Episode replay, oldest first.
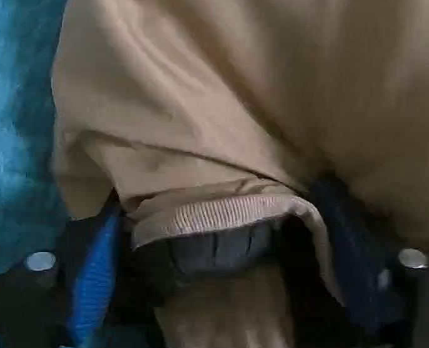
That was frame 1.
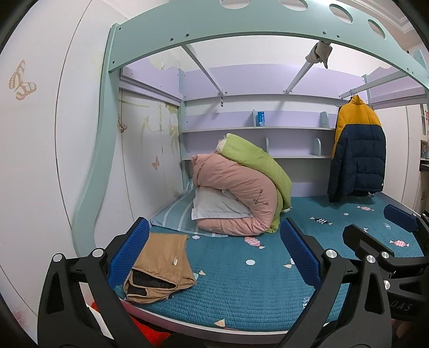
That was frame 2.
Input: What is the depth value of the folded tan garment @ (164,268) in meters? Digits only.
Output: 0.465
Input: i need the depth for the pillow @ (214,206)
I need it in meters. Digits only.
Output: 0.912
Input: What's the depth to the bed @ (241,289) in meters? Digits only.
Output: 0.501
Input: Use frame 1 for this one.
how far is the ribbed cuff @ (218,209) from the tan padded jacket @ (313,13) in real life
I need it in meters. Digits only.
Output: 0.051
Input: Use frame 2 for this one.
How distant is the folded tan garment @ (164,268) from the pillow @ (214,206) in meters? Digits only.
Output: 0.496
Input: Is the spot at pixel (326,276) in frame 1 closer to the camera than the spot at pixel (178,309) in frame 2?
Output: Yes.
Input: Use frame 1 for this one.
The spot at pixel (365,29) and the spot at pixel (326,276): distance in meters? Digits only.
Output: 0.062
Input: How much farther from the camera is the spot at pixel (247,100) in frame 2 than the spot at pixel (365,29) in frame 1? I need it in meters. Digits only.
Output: 1.239
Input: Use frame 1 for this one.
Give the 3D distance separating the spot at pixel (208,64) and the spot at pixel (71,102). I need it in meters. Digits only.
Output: 0.040
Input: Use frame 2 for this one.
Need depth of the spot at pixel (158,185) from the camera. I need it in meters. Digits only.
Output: 1.095
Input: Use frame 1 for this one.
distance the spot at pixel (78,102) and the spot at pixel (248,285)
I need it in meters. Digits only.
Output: 0.068
